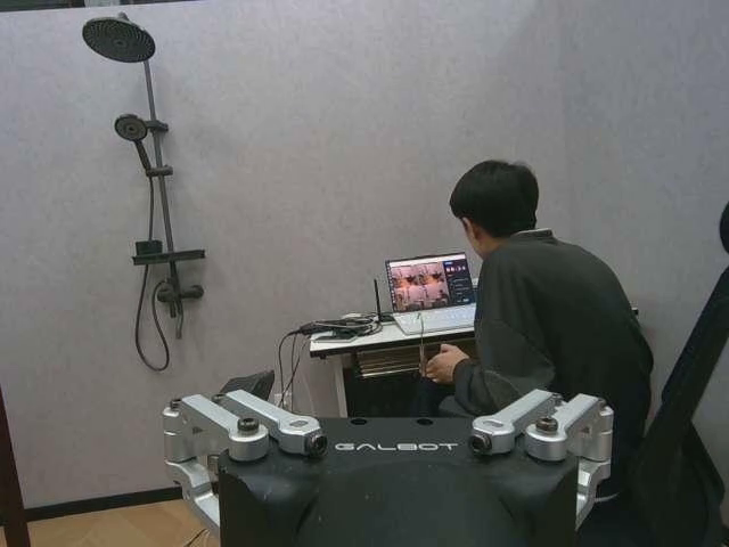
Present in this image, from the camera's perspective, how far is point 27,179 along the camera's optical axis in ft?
6.290

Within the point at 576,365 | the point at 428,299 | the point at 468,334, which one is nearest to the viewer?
the point at 576,365

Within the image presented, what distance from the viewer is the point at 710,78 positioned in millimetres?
1307

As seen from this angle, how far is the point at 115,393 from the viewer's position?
2.008 meters

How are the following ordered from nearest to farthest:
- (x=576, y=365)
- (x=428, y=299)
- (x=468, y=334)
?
1. (x=576, y=365)
2. (x=468, y=334)
3. (x=428, y=299)

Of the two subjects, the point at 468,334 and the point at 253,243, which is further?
the point at 253,243

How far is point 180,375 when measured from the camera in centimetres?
202.6

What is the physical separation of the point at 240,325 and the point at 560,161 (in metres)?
1.671

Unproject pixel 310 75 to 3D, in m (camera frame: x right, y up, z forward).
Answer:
(-0.216, 0.889, 1.974)

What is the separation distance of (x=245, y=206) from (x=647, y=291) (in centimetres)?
166.1

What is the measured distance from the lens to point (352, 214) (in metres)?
2.035

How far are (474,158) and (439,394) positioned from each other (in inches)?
46.47

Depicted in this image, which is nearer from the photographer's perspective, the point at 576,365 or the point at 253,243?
the point at 576,365

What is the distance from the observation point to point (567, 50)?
1980 millimetres

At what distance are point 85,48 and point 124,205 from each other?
26.64 inches

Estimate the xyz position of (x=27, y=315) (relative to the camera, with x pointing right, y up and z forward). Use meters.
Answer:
(-1.465, -0.173, 1.957)

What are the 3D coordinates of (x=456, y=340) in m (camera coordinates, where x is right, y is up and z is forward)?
(0.341, -0.225, 1.568)

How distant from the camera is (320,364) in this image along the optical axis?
2051 mm

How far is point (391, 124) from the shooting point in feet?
6.617

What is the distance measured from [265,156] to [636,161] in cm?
148.4

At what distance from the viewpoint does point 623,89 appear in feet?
5.466

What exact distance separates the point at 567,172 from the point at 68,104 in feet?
7.380

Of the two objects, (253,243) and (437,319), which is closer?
(437,319)
